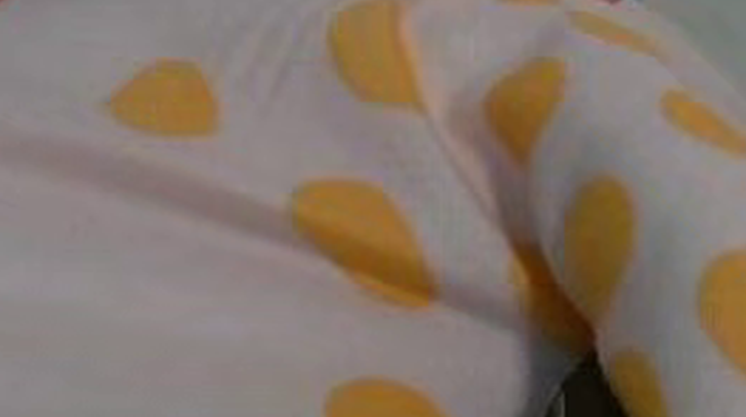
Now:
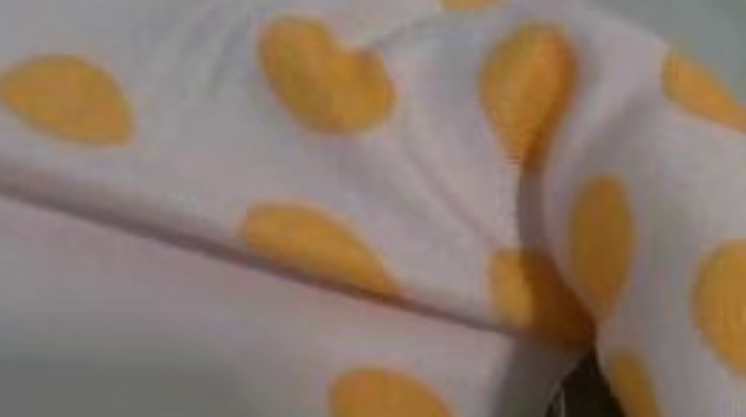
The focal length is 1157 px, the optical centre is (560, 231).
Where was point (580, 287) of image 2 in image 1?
moved
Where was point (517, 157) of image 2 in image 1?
moved
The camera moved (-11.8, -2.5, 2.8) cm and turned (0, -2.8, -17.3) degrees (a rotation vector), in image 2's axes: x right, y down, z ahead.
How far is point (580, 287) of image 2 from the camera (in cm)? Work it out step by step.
Match in image 1: it moved, so can't triangulate
Depth by eye ≈ 10.0 cm
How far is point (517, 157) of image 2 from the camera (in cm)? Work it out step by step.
Match in image 1: it moved, so can't triangulate
Depth by eye ≈ 11.5 cm
